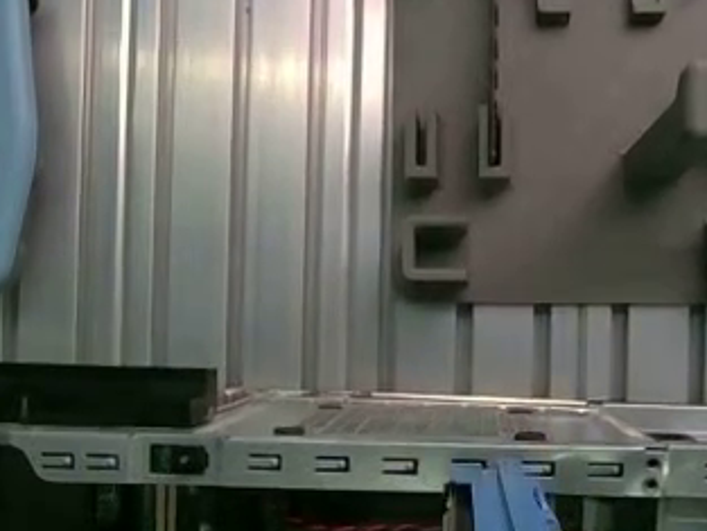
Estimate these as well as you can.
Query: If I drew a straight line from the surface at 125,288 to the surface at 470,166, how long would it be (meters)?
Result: 0.189
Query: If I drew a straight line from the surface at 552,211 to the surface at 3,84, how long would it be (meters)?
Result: 0.273
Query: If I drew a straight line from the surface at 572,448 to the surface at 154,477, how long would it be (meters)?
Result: 0.136
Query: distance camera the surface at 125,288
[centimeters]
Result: 47.9
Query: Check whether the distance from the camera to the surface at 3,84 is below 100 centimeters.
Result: yes
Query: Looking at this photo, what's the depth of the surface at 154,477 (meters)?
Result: 0.297
